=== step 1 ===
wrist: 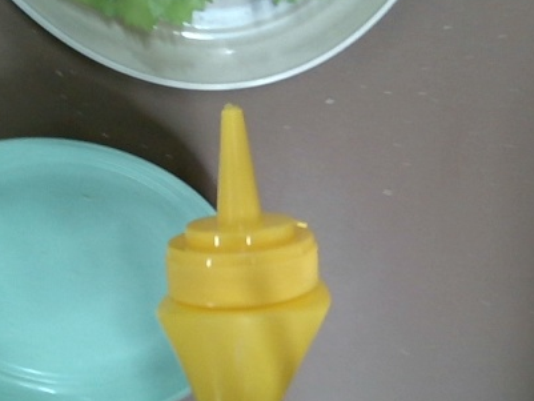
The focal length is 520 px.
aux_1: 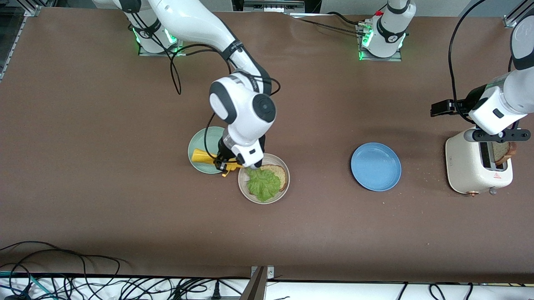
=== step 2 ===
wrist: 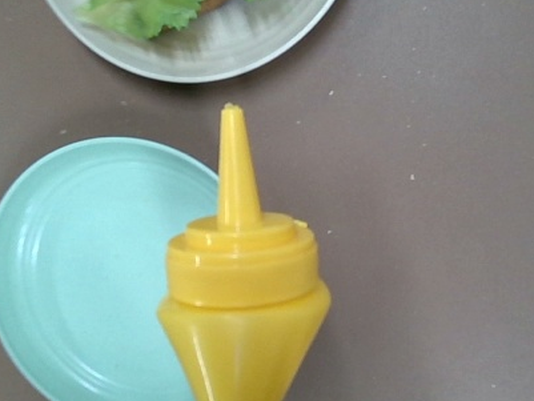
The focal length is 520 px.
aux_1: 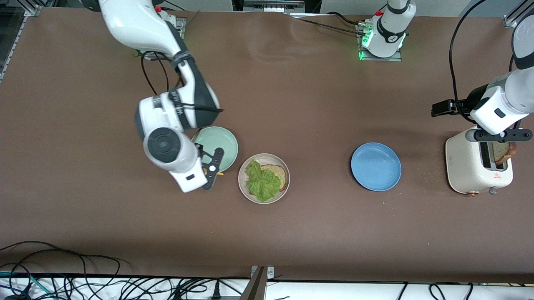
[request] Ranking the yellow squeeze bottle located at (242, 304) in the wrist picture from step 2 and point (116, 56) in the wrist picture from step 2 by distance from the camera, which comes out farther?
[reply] point (116, 56) in the wrist picture from step 2
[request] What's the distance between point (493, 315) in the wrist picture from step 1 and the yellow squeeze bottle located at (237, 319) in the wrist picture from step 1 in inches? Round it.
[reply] 13 inches
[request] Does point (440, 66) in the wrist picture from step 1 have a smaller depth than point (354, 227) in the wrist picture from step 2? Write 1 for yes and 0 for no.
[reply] 1
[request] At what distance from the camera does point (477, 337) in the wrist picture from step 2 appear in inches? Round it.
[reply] 13 inches
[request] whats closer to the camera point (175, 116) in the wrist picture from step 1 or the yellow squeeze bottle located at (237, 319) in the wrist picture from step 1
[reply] the yellow squeeze bottle located at (237, 319) in the wrist picture from step 1
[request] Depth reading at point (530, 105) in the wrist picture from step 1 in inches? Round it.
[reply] 12 inches
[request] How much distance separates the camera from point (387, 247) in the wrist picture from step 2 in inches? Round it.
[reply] 13 inches
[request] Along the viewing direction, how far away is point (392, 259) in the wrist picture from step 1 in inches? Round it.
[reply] 13 inches
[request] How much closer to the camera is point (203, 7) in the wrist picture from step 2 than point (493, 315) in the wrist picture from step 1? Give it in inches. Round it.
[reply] 3 inches
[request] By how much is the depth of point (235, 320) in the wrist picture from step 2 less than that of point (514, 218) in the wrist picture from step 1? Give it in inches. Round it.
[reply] 9 inches
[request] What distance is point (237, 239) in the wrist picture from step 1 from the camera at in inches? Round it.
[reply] 5 inches
